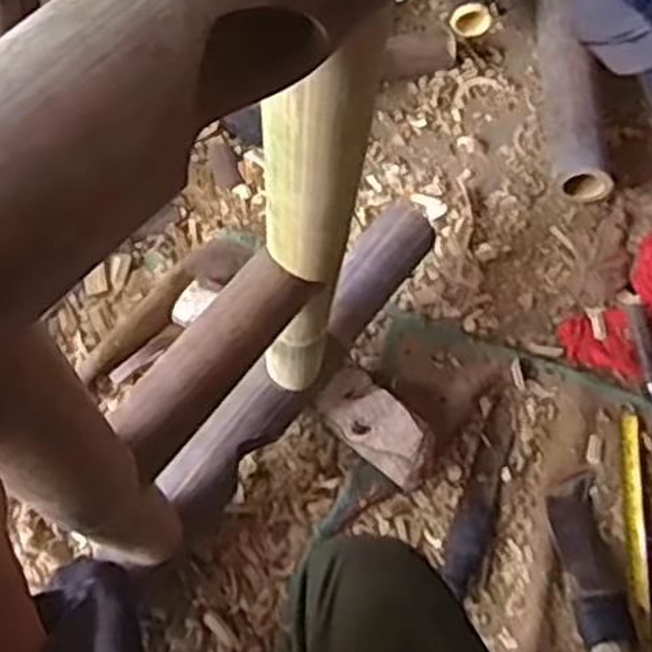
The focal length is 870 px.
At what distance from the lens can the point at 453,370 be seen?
3.407 ft

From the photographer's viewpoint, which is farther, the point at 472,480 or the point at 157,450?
the point at 472,480

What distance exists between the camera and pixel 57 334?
1028 millimetres

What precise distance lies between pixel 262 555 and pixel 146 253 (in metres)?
0.385

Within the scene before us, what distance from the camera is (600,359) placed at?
105.7cm

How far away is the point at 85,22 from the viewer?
240mm

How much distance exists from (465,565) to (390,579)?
11.65 inches

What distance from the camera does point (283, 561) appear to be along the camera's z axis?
0.934m

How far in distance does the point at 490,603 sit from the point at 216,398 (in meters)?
0.462

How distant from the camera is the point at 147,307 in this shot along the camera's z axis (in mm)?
1024

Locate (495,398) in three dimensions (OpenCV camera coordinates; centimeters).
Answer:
(18.9, 7.7, 102.4)

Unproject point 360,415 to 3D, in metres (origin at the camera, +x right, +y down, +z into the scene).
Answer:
(0.035, 0.091, 0.961)

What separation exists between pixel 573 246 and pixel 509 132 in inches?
7.38

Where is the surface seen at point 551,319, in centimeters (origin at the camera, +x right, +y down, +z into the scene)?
(26.8, -1.3, 107.6)

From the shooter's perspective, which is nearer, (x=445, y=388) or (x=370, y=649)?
(x=370, y=649)

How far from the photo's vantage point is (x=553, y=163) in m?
1.165

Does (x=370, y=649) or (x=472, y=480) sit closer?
(x=370, y=649)

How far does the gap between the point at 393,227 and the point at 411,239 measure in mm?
24

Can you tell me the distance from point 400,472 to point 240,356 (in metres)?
0.378

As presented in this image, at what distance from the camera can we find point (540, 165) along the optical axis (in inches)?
46.05

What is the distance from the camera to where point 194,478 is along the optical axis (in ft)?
2.921
